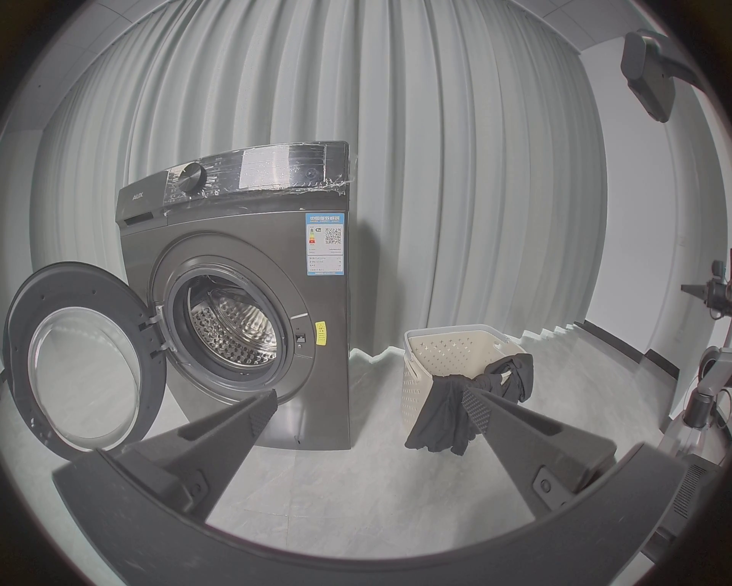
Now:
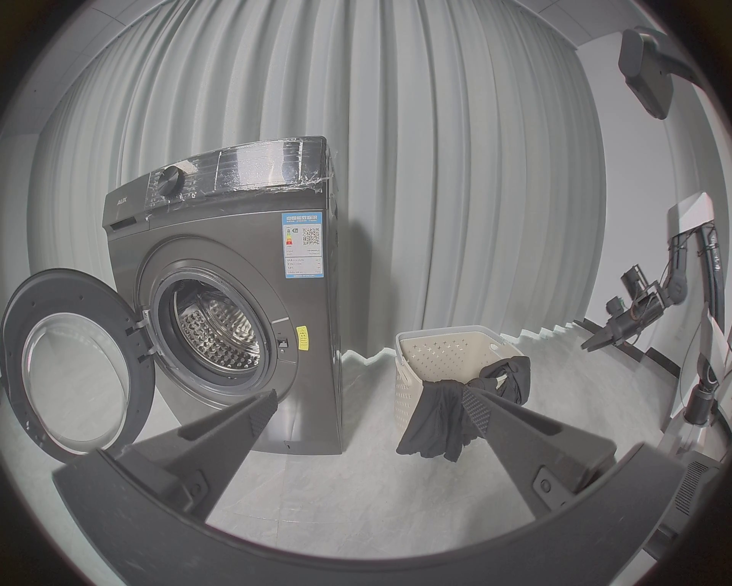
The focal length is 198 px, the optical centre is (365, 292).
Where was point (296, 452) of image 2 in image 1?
[305, 447]
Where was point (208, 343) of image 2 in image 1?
[218, 340]
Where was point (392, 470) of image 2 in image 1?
[400, 465]
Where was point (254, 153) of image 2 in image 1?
[279, 154]
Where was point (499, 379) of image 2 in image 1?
[503, 375]
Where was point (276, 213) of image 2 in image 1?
[300, 213]
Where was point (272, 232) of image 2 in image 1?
[295, 231]
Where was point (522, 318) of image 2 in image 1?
[522, 322]
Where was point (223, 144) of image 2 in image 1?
[234, 143]
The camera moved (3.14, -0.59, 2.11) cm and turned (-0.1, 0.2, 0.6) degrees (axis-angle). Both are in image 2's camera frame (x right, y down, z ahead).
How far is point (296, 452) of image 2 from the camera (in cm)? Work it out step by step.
Same point in image 1: (305, 447)
Lens distortion: too large to triangulate
Depth by eye: about 51.2 cm
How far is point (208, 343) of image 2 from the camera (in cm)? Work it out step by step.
Same point in image 1: (218, 340)
Lens distortion: too large to triangulate
Depth by eye: about 51.1 cm
